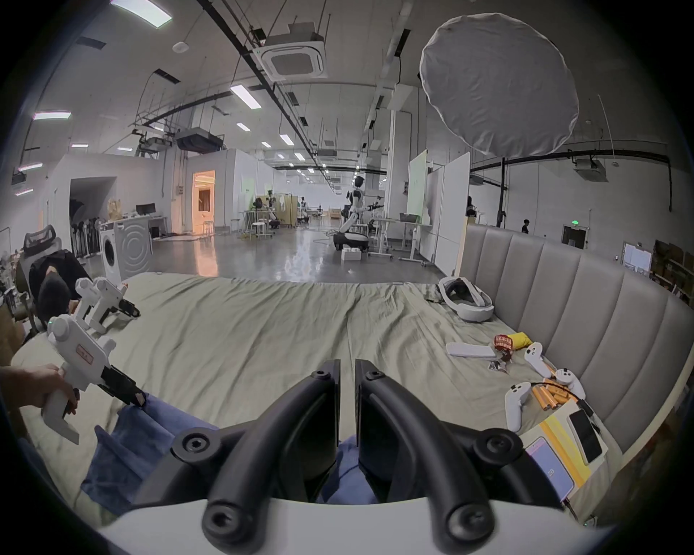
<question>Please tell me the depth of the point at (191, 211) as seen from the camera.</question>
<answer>I'd estimate 5.511 m.</answer>
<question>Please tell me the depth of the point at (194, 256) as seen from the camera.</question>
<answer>I'd estimate 3.434 m.</answer>
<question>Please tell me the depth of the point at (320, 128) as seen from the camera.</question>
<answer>I'd estimate 6.112 m.</answer>
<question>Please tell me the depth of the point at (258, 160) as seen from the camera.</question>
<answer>I'd estimate 6.235 m.</answer>
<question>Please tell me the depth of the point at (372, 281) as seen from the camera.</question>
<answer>I'd estimate 2.583 m.</answer>
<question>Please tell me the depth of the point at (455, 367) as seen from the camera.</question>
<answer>I'd estimate 0.443 m.</answer>
